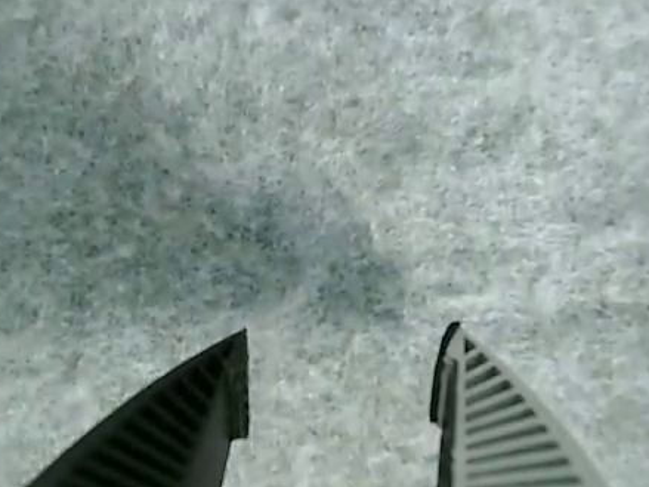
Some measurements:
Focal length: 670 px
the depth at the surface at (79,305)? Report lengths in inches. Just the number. 5.2
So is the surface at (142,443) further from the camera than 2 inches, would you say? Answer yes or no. yes
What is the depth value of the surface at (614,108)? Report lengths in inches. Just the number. 5.1
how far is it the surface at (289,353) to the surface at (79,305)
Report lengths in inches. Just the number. 1.7
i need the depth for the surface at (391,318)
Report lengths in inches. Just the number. 5.3
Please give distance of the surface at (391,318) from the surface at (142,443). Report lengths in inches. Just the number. 2.3
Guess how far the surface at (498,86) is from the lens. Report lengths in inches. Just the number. 5.0
